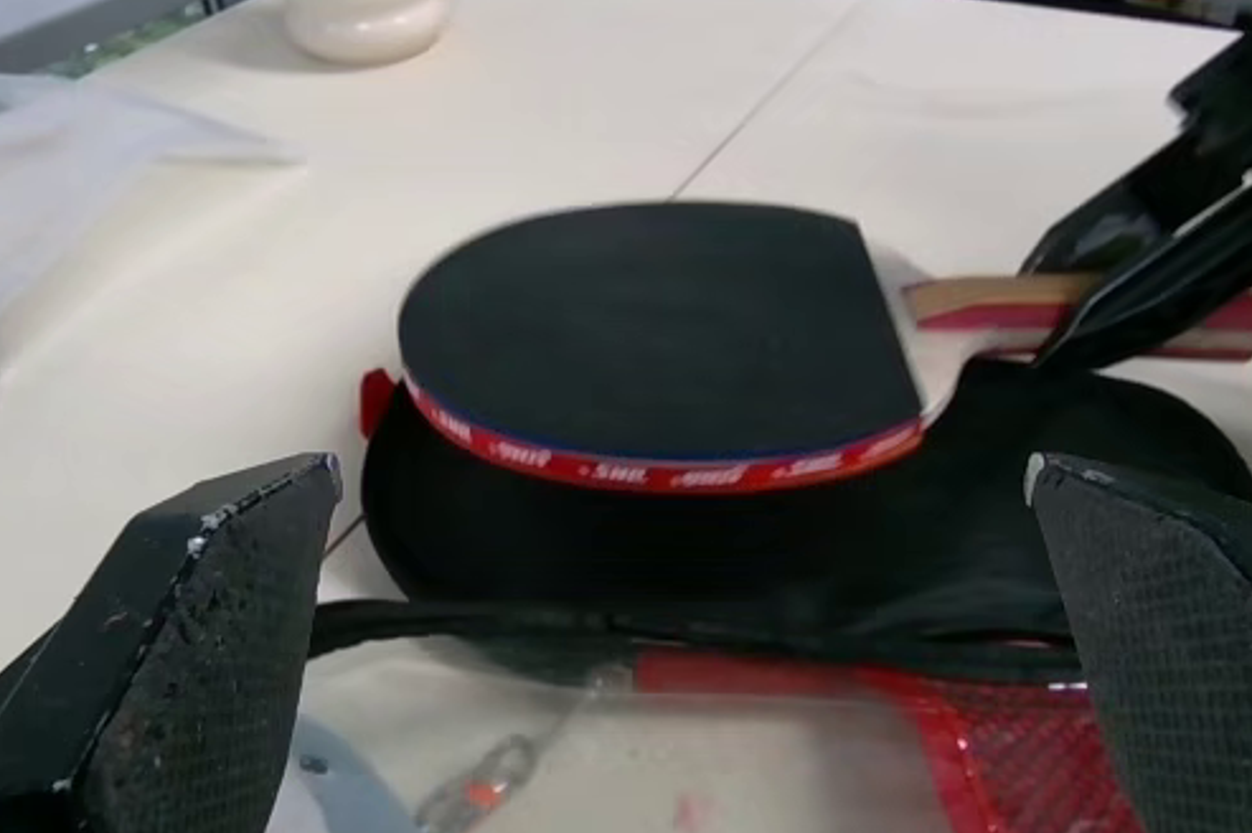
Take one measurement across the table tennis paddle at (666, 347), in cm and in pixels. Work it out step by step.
Physical span ≈ 18.6 cm
Edge pixels: (402, 347), (1034, 347)
Span in pixels = 1034 − 402 = 632 px
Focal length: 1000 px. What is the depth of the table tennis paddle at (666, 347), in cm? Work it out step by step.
Distance = focal length × physical span / span in pixels = 1000 × 18.6 / 632 = 29.4 cm
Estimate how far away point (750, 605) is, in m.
0.274
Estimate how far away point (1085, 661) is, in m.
0.093
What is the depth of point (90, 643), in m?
0.064
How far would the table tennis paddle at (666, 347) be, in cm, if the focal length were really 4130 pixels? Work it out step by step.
Distance = focal length × physical span / span in pixels = 4130 × 18.6 / 632 = 121.5 cm
